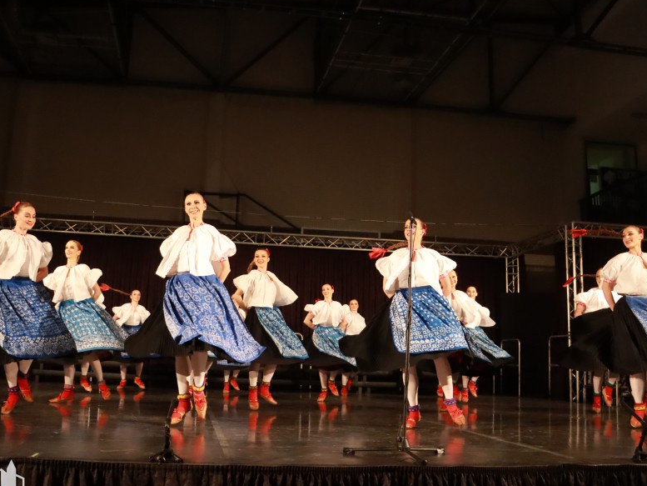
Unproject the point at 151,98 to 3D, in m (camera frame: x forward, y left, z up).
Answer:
(12.46, 3.28, 2.74)

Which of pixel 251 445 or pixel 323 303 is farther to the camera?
pixel 323 303

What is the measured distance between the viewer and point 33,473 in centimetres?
277

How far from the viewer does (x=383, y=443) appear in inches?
152

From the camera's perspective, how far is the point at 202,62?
498 inches

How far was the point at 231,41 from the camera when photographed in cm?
1274

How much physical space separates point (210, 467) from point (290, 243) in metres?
9.37

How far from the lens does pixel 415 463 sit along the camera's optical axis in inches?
119

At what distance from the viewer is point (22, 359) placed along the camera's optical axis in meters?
4.75

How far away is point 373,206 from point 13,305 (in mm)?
8821

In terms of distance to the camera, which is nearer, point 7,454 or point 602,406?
point 7,454

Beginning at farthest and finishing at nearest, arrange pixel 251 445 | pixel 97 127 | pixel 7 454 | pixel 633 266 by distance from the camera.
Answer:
pixel 97 127
pixel 633 266
pixel 251 445
pixel 7 454

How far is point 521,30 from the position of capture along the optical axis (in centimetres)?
1345

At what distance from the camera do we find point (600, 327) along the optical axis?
234 inches

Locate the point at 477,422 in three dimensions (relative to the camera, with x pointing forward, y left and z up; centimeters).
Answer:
(546, -125, -146)

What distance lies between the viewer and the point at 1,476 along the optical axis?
275 centimetres

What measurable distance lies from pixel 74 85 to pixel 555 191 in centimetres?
955

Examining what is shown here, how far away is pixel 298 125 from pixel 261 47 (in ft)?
5.48

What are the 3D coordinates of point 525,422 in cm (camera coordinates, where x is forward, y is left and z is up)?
(556, -167, -148)

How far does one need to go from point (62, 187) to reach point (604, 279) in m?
9.65

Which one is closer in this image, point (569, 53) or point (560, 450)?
point (560, 450)

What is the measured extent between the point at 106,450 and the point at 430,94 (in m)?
11.4

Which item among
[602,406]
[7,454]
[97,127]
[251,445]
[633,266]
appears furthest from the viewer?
[97,127]
